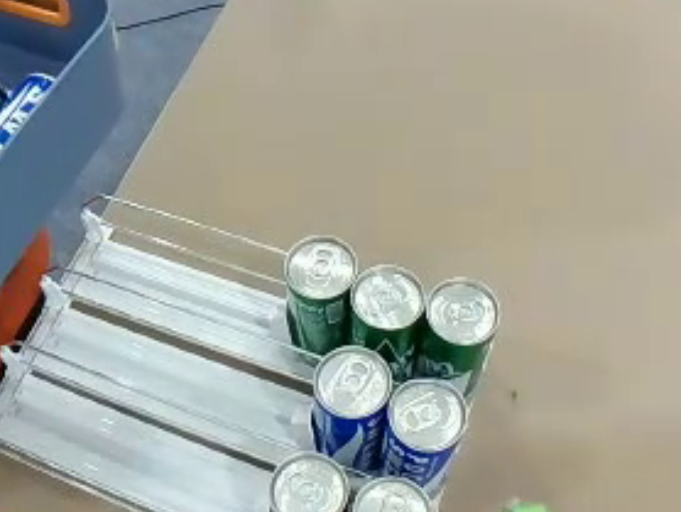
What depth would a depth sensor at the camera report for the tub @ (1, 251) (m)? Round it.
0.53 meters.

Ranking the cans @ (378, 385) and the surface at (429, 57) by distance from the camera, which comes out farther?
The surface at (429, 57).

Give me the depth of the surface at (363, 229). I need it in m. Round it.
0.81 meters.

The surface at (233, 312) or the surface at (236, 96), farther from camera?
The surface at (236, 96).

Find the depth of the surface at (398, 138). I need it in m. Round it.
0.86 meters.

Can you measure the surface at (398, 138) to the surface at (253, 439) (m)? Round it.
0.34 meters.

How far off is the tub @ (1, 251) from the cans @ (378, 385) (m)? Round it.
0.26 meters.

